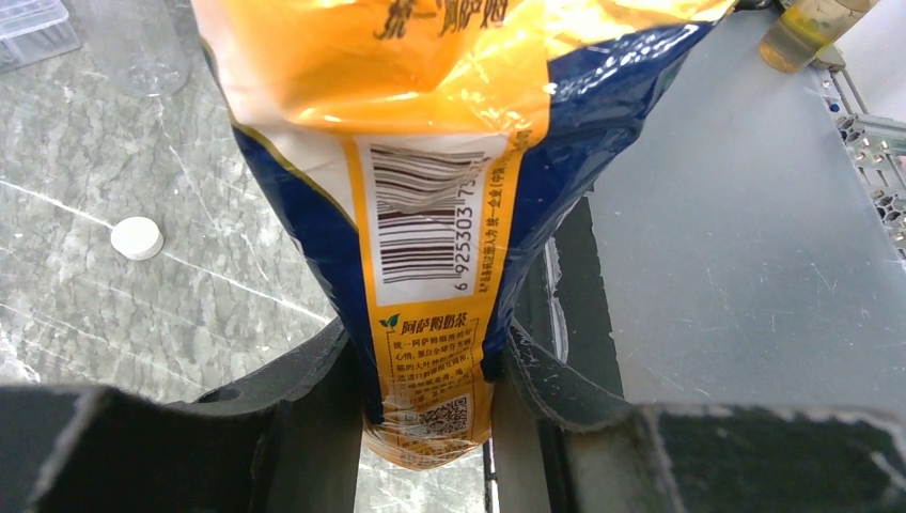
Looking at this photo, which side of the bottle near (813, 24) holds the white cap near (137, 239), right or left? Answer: left
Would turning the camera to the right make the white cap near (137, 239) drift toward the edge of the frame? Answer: yes
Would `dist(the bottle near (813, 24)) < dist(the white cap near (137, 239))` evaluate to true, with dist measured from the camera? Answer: no
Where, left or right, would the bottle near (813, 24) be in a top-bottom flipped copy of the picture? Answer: right
